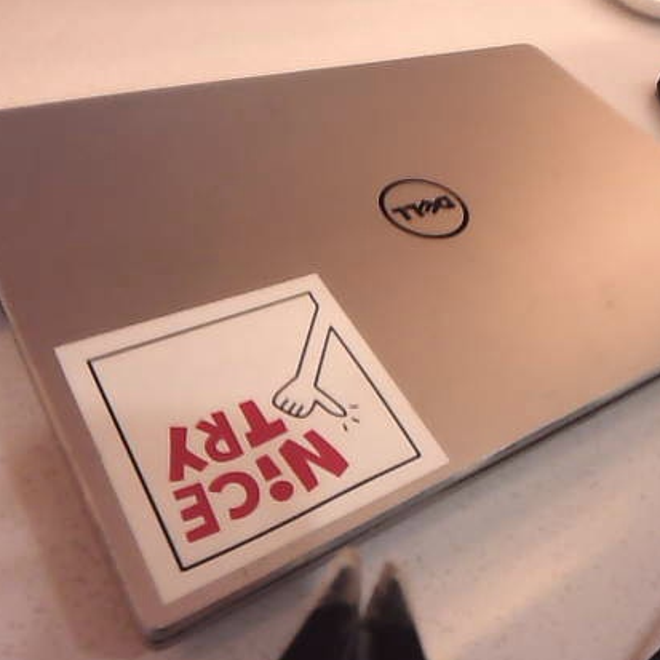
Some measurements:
Is the gripper opening of 2 inches too narrow to fit around the red-and-white sticker? -> Yes.
Looking from the red-and-white sticker in the image, is the laptop up or down? -> Up.
